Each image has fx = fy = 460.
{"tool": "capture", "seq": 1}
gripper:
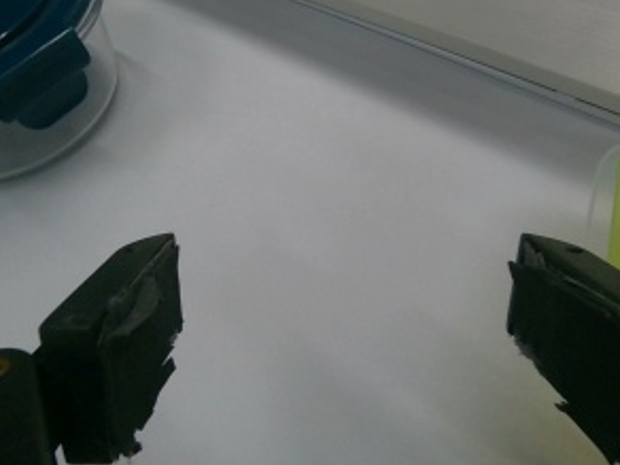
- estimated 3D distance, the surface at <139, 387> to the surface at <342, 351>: 11.8 centimeters
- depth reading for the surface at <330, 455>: 16.4 centimeters
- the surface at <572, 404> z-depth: 8.1 centimeters
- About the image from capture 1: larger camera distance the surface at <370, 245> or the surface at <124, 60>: the surface at <124, 60>
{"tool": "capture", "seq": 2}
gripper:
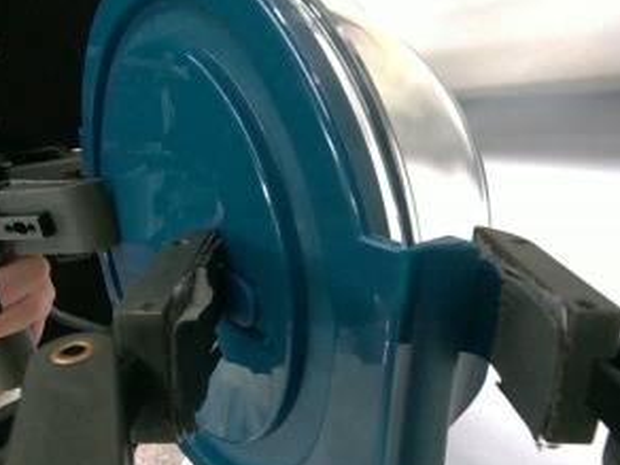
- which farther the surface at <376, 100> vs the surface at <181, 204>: the surface at <181, 204>
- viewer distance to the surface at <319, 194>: 7.6 centimeters
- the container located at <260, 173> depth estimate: 8.4 centimeters
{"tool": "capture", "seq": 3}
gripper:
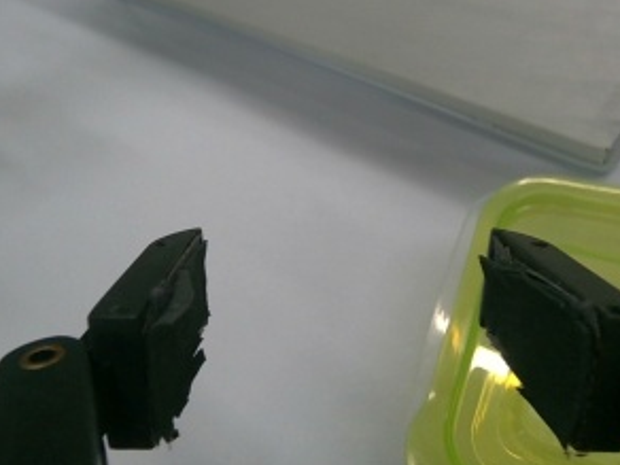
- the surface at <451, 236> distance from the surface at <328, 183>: 6.9 centimeters
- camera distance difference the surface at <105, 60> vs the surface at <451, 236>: 12.5 centimeters
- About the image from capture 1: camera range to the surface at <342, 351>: 18.3 centimeters
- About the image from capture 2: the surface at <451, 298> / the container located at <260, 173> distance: 3.9 centimeters
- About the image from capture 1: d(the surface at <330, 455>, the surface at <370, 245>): 8.8 centimeters
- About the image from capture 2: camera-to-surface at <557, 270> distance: 7.9 centimeters
